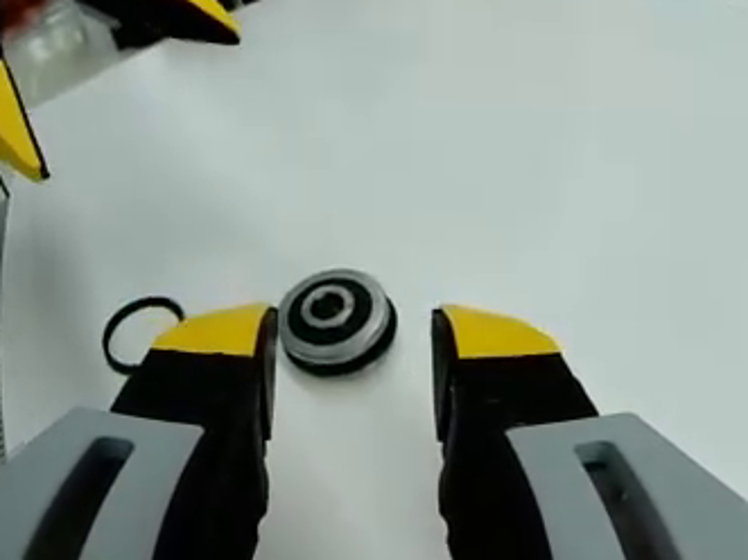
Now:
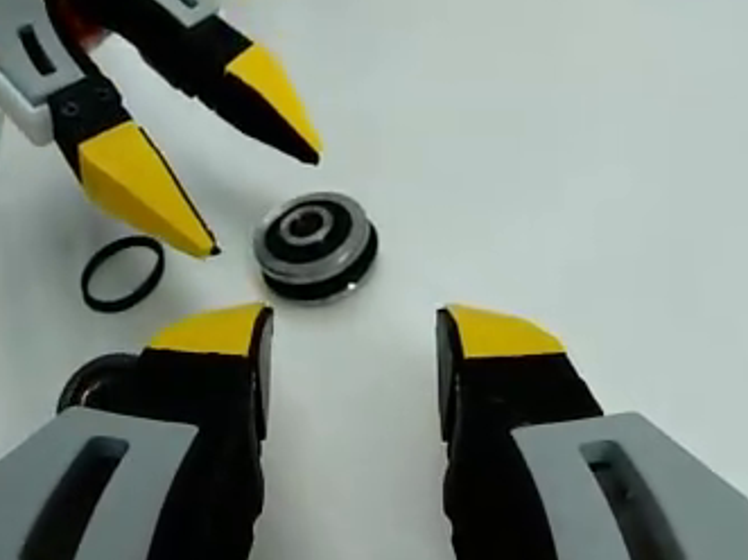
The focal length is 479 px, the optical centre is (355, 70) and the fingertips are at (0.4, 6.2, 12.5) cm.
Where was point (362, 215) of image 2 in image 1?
[381, 292]
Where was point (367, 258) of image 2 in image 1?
[386, 339]
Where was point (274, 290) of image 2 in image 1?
[296, 365]
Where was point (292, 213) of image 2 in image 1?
[313, 291]
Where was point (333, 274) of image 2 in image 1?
[354, 356]
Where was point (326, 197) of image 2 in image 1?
[345, 275]
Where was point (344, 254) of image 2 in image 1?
[365, 336]
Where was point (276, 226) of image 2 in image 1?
[298, 306]
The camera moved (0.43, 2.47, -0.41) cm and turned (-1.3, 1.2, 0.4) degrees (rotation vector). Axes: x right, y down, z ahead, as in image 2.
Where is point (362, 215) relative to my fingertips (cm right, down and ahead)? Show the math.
In image 1: (381, 292)
Lens distortion: too large to triangulate
Depth ≈ 16.2 cm
Right of the camera ≈ 0.2 cm
Down from the camera ≈ 5.1 cm
From the fingertips = (right, down, depth) - fingertips = (0.2, 5.1, 16.2) - (0.4, 6.2, 12.5) = (-0.2, -1.1, 3.7) cm
Is that point where the fingertips would close? no
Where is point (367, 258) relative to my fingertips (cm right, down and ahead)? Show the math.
In image 1: (386, 339)
Lens distortion: too large to triangulate
Depth ≈ 15.2 cm
Right of the camera ≈ 0.4 cm
Down from the camera ≈ 6.3 cm
From the fingertips = (right, down, depth) - fingertips = (0.4, 6.3, 15.2) - (0.4, 6.2, 12.5) = (0.0, 0.1, 2.7) cm
Is that point where the fingertips would close? no
